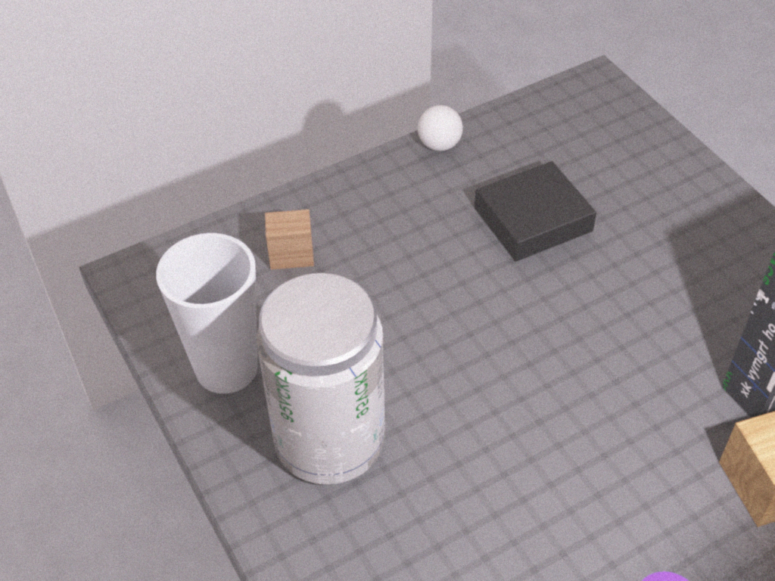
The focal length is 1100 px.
the box near (534,210) / the jar near (323,377) distance:
12.0in
lens-to-point (331,405) distance:
27.2in
farther from lens, the jar near (323,377) or the box near (534,210):
the box
